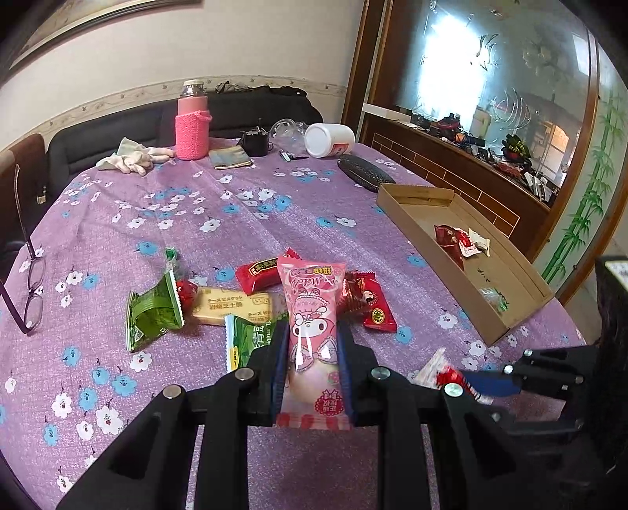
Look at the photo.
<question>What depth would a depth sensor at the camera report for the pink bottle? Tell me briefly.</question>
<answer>The distance from the camera to the pink bottle is 39.8 centimetres.</answer>
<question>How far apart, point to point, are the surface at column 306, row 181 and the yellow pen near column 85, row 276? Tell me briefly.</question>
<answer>I can't answer that: there isn't a yellow pen in the photo.</answer>
